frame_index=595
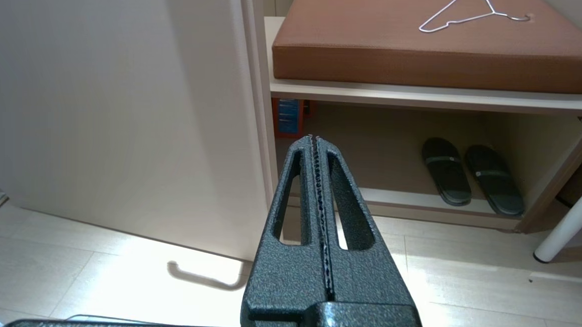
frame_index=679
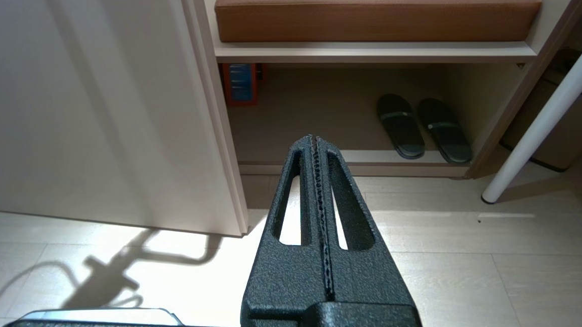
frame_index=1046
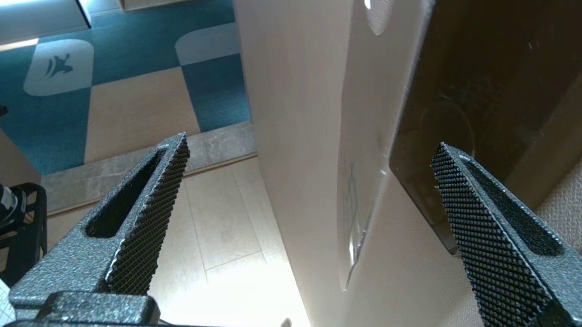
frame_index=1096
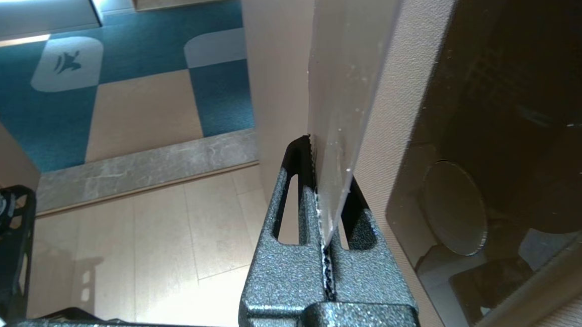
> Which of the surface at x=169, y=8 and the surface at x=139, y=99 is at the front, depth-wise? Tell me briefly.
The surface at x=139, y=99, I think.
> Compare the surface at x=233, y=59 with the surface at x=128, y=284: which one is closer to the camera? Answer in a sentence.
The surface at x=128, y=284 sits closer.
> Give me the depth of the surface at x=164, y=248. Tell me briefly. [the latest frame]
1114 millimeters or so.
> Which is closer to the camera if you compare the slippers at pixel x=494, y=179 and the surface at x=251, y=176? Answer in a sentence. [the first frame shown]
That would be the surface at x=251, y=176.
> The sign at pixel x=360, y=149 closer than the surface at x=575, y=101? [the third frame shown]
No.
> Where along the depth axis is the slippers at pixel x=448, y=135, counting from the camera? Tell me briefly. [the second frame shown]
Roughly 995 millimeters from the viewpoint.
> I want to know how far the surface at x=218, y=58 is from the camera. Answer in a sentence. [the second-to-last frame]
It's about 1986 millimeters away.
